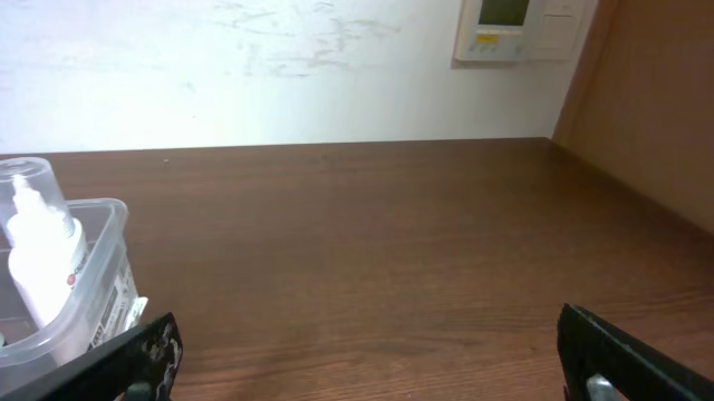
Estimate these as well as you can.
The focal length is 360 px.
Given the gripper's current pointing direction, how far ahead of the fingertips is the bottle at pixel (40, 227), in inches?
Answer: 4.1 inches.
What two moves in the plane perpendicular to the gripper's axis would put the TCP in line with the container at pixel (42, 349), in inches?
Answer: Left by 5.6 inches, down by 2.3 inches.
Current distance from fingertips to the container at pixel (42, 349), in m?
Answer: 0.161 meters.
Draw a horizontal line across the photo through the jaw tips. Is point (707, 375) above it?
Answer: No.
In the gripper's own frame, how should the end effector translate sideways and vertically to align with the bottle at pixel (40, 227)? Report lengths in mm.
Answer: Left by 177 millimeters, down by 27 millimeters.
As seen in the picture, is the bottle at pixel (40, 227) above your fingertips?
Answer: Yes.
